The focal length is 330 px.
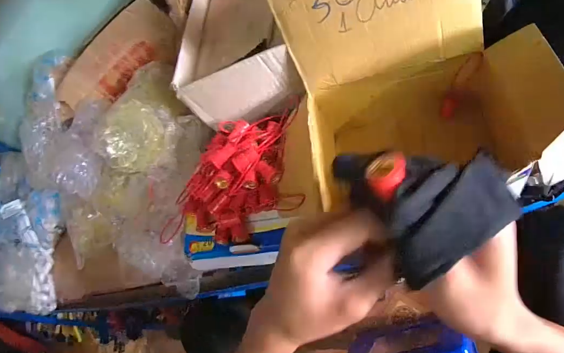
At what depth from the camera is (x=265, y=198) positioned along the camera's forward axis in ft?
1.156

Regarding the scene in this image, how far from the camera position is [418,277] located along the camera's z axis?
0.510ft

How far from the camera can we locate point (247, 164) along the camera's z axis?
13.90 inches

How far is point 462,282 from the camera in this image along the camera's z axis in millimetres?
158

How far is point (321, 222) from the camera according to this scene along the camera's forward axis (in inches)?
7.84

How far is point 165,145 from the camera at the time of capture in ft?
1.400
